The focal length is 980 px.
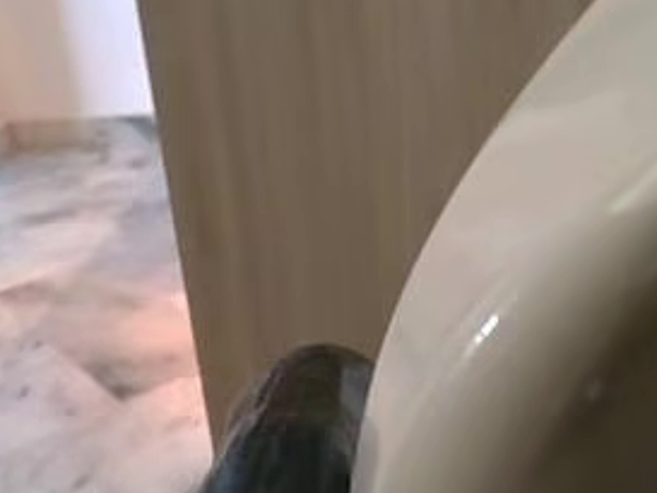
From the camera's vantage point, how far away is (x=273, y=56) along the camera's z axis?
34.79 inches

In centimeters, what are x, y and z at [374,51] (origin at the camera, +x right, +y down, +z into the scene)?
(4.1, -16.7, 87.0)

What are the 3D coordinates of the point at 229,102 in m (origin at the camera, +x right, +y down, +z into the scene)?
(-0.088, -0.127, 0.903)

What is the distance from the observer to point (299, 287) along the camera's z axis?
37.65 inches

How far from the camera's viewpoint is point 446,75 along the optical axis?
34.10 inches

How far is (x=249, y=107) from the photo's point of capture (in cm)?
90.2

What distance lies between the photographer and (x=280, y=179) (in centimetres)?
91.9

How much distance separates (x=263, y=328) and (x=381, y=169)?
20.5cm

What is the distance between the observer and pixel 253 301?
970 millimetres

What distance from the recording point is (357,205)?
0.915m

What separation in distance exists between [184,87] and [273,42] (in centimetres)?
9.3

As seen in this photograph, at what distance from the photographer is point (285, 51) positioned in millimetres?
882

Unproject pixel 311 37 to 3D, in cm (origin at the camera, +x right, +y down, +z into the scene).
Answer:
(-1.4, -17.9, 87.4)

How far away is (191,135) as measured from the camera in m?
0.918
